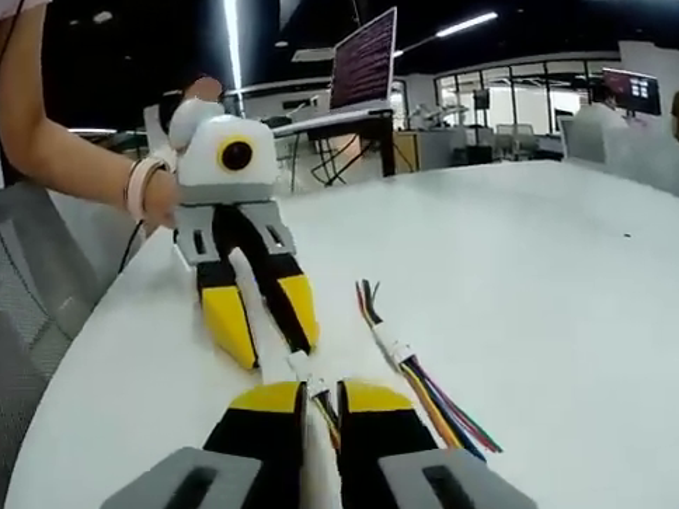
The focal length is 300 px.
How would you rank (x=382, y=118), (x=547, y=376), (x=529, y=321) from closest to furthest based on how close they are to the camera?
(x=547, y=376), (x=529, y=321), (x=382, y=118)

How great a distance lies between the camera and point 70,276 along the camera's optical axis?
8.85 inches

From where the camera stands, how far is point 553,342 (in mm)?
140

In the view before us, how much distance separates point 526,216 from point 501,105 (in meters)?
5.988

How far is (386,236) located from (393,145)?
20.32 inches

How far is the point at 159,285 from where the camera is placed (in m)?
0.270

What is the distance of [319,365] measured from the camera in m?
0.158

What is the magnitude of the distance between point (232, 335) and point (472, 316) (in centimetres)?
14.9

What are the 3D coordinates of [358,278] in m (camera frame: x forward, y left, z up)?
(0.246, -0.016, -0.020)

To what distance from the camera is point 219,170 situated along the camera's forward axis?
193mm

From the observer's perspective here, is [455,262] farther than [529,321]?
Yes

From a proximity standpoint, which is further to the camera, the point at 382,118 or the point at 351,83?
the point at 351,83

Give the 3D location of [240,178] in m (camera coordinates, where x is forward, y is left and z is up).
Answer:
(0.205, 0.072, 0.056)

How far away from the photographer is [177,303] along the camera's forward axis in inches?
9.19

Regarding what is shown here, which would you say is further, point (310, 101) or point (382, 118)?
point (310, 101)

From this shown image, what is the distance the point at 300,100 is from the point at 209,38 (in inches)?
96.85

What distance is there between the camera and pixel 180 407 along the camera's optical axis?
128 millimetres

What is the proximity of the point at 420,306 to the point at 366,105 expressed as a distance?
54.9 centimetres

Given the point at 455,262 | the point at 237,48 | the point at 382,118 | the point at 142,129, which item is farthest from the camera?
the point at 142,129

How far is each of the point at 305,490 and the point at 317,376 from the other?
0.066m

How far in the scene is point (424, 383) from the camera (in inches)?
5.18

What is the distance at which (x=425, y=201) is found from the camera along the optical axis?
452 millimetres

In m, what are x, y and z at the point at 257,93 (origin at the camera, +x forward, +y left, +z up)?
(5.090, 1.568, 3.197)
